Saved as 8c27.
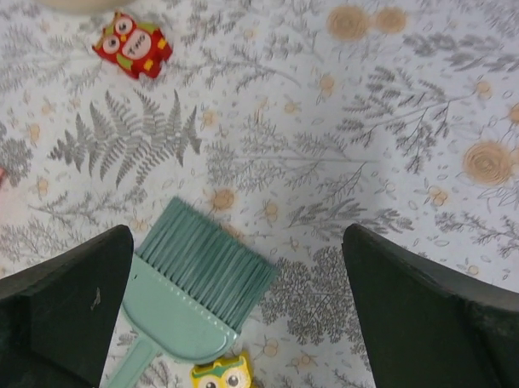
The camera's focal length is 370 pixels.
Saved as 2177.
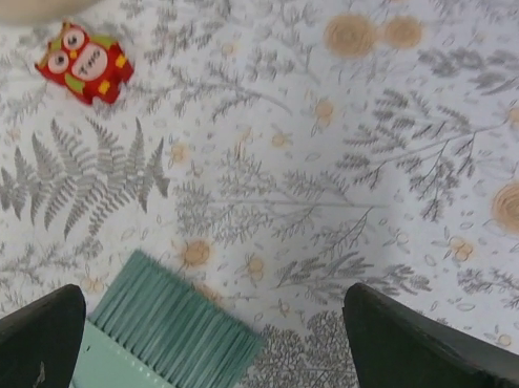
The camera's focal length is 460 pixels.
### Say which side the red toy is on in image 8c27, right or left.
Left

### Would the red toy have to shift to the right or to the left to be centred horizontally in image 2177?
Right

